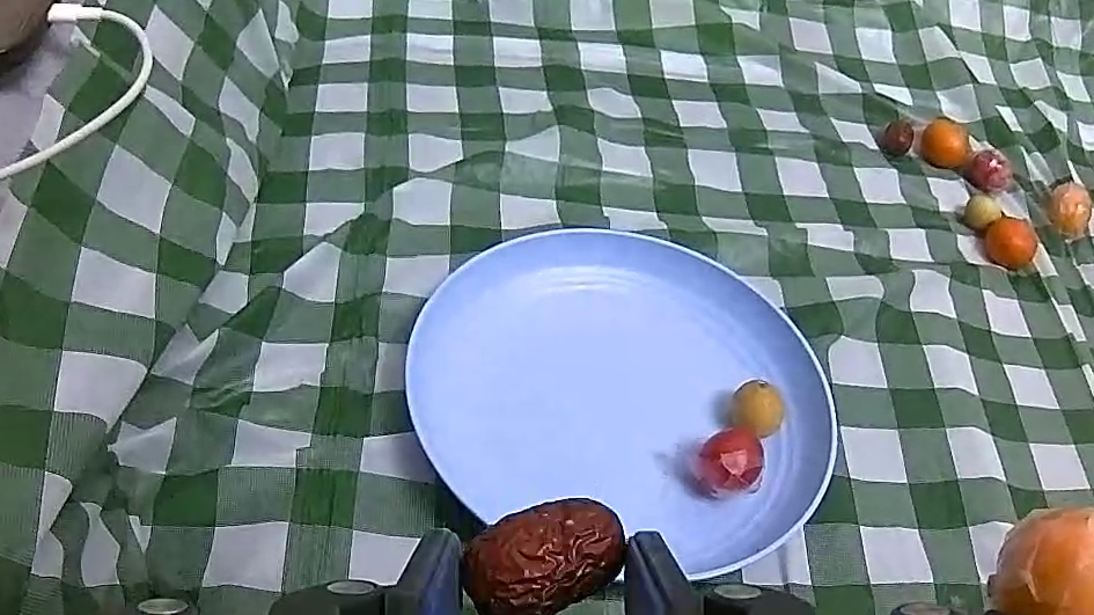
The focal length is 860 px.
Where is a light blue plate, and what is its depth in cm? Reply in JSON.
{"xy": [575, 360], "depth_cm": 41.5}
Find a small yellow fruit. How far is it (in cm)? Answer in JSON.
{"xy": [756, 408], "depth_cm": 38.9}
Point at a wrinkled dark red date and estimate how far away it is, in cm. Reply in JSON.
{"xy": [550, 554], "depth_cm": 13.7}
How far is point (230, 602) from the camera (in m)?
0.302
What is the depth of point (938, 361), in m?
0.445
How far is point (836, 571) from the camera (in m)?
0.359
